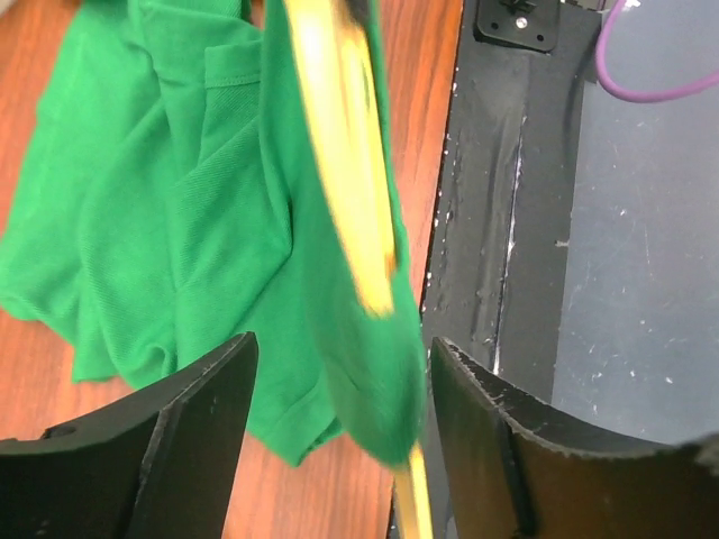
L/R offset to the green fabric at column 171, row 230 from the tips?
1. 11.2cm right
2. 11.2cm left
2

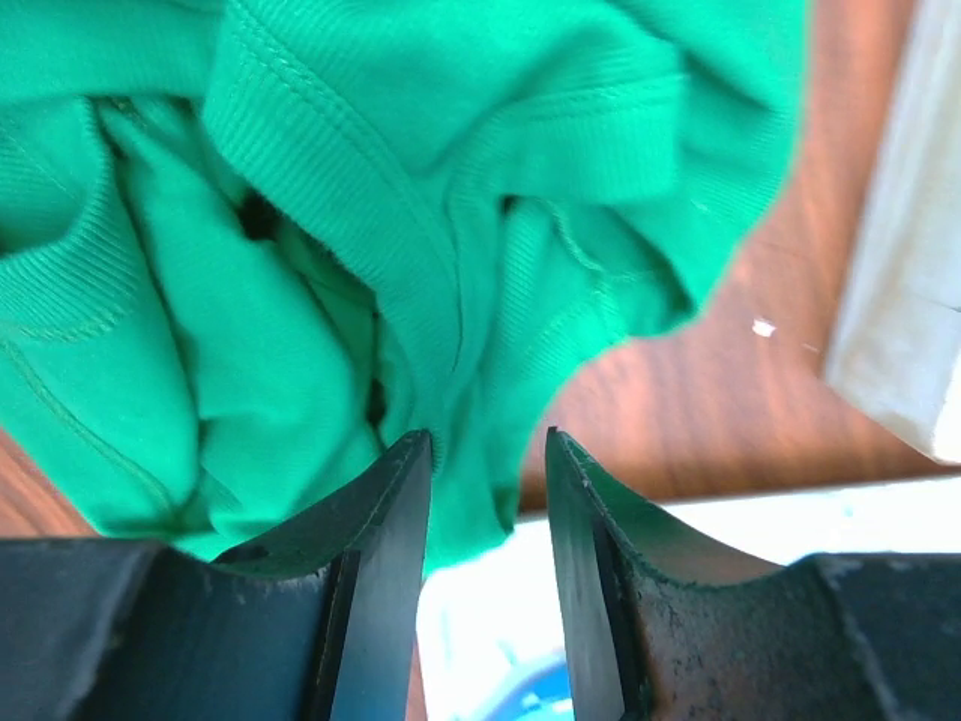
L/R offset to the green fabric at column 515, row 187 from the tips?
0.7cm right.

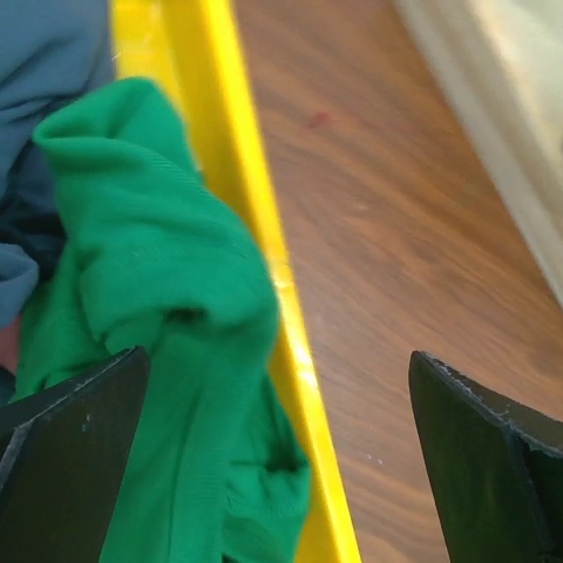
L/R offset to the green fabric at column 162, row 275 from the tips?
1. 3.7cm right
2. 3.7cm left
2

